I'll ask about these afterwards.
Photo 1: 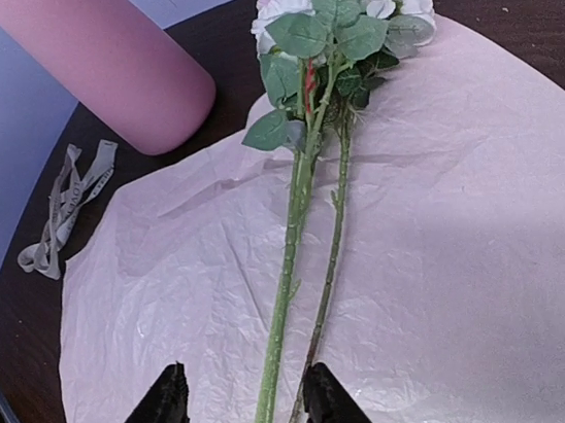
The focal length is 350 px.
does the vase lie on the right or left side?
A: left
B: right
A
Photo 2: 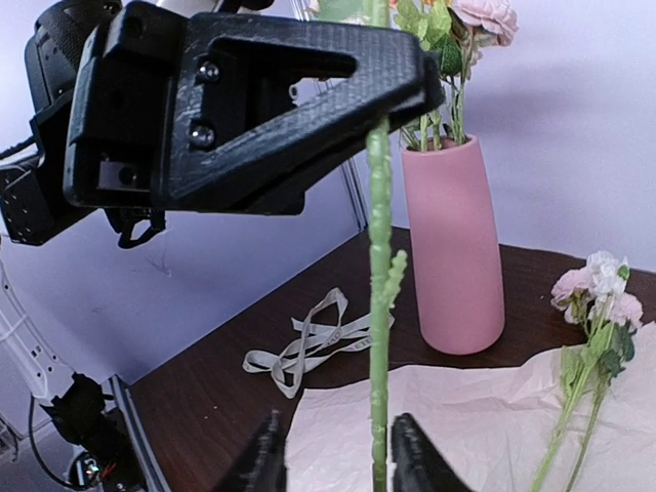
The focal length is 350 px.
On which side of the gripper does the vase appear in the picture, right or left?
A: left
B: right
B
